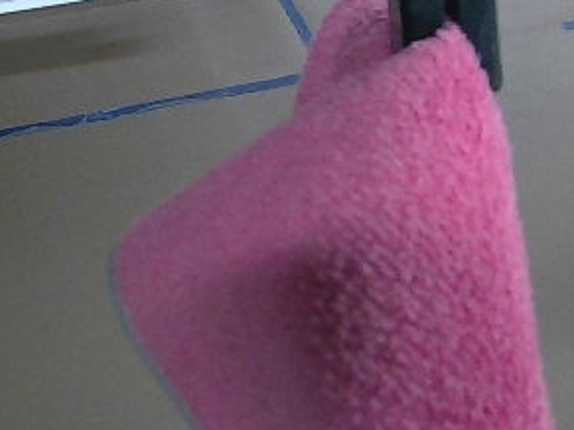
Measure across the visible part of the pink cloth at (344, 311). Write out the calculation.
True size ≈ 7.6 cm
Opposite edges: (143, 345), (526, 281)
Size in the image = √((526 - 143)² + (345 - 281)²) = 388 px
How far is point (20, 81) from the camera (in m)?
0.633
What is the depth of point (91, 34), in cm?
67.5
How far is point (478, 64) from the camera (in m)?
0.173
